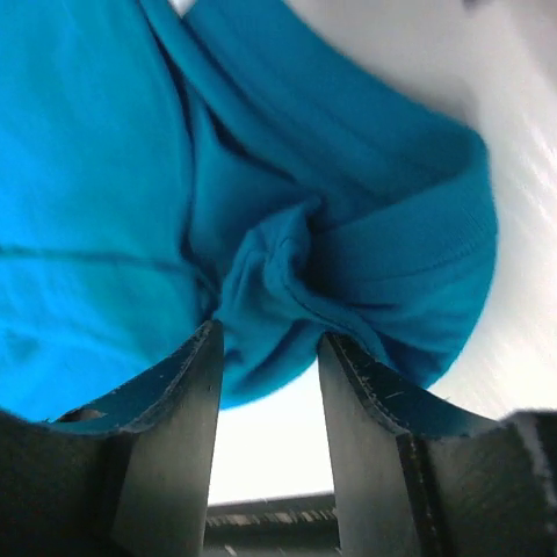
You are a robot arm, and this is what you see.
How much further along its pointing direction must the tool tip go to reach the level of the teal-blue t-shirt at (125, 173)?
a: 93 millimetres
b: 49 millimetres
c: 26 millimetres
d: 177 millimetres
b
The gripper must shift which way to line up with the teal-blue t-shirt, left or right?
a: left
b: right
a
